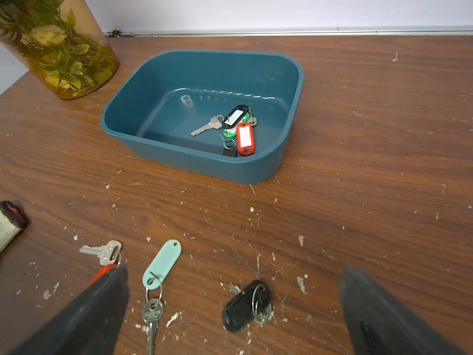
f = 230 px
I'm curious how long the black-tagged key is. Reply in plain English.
The span of the black-tagged key along its longest direction is 50mm.
